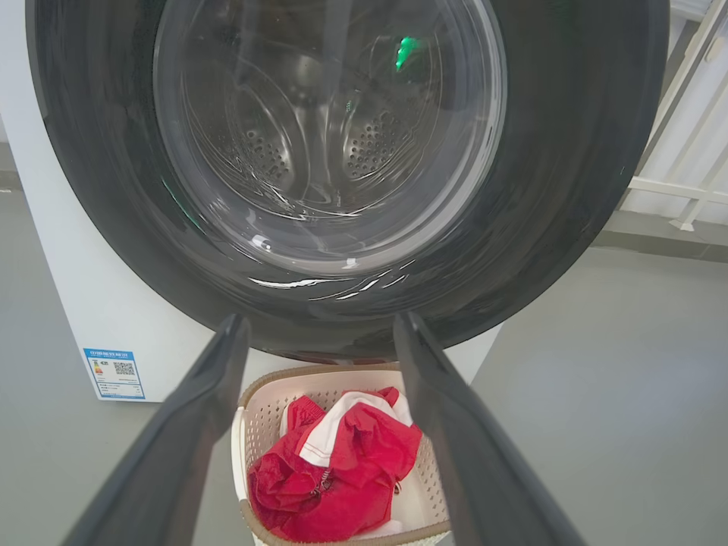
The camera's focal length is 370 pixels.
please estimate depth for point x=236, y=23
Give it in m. 0.331
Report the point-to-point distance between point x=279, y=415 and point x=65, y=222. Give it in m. 0.341
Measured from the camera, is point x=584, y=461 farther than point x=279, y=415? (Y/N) Y
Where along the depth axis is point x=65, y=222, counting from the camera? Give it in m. 0.346
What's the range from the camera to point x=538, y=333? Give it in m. 0.955
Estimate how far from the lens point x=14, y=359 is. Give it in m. 0.497
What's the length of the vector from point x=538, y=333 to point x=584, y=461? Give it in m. 0.352
